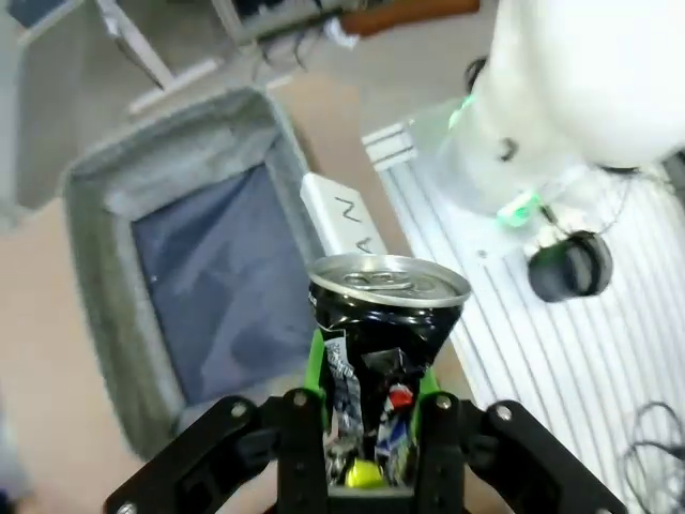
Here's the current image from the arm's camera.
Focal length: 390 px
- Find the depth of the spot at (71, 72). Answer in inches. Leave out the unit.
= 57.2
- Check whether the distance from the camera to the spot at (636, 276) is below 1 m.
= Yes.
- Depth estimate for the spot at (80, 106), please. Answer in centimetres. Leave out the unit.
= 139.9
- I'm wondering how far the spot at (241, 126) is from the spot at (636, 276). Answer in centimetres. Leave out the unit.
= 58.2
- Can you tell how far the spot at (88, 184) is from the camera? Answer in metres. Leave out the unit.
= 0.319
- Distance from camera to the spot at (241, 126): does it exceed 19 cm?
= Yes.
